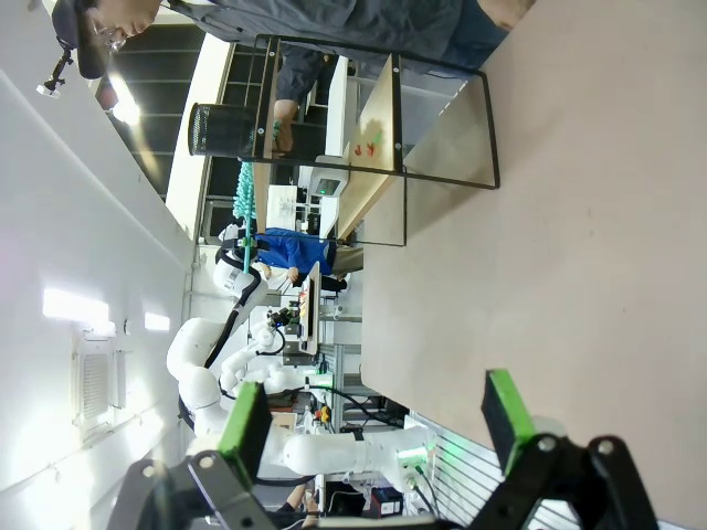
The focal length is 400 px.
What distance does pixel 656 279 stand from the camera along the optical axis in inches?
10.50

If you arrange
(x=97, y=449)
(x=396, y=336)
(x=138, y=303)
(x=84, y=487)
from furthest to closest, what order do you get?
(x=138, y=303) → (x=97, y=449) → (x=84, y=487) → (x=396, y=336)

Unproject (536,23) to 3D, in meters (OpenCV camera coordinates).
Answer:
(0.244, -0.335, 0.419)

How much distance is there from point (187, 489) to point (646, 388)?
344 mm

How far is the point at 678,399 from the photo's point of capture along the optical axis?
227 millimetres

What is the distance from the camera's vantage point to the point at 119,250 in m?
3.00

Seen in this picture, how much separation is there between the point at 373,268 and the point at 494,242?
0.66m

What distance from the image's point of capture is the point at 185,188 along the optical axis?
4801mm

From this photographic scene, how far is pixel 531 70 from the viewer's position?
1.453 feet

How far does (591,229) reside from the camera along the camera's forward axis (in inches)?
13.85

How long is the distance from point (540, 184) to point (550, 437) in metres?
0.41

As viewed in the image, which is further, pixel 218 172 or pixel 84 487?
pixel 218 172

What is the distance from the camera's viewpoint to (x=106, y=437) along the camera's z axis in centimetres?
263.4

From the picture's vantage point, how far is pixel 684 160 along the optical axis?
23.2 cm

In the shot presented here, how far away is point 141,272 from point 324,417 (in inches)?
94.96

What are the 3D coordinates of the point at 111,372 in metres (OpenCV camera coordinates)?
(-2.044, 0.833, 2.837)

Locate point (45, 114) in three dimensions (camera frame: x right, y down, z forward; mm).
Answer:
(-1778, -919, 1660)

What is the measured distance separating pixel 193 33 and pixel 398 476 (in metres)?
6.22

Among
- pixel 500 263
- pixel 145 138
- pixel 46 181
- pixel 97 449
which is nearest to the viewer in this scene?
pixel 500 263

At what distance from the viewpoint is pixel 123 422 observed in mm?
3014

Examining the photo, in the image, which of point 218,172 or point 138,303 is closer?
point 138,303

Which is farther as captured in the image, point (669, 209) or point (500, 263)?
point (500, 263)

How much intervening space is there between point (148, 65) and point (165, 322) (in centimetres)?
378.1
